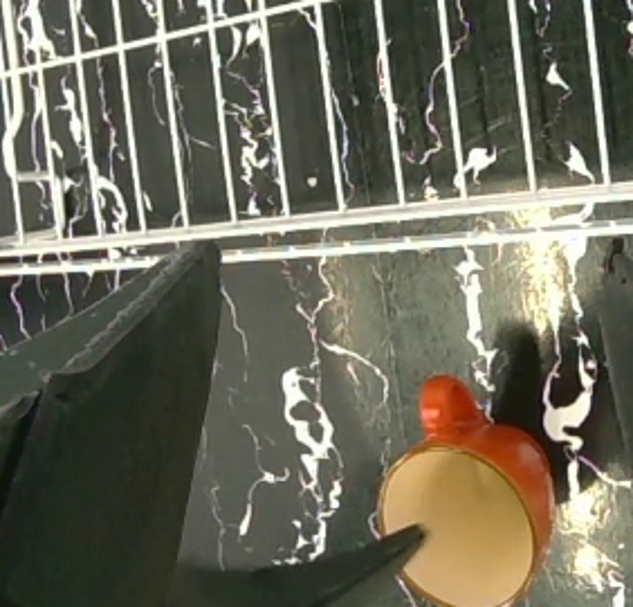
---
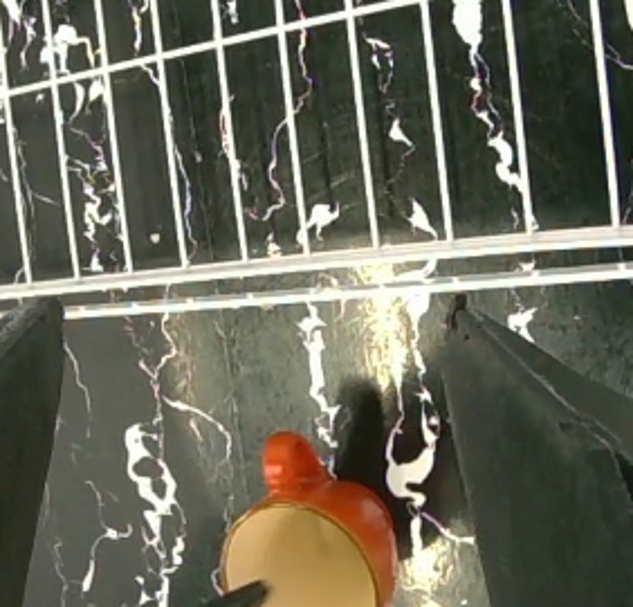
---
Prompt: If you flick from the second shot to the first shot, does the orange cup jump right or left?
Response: Right.

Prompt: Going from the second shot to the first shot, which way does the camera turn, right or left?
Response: Left.

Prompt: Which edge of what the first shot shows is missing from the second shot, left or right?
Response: Left.

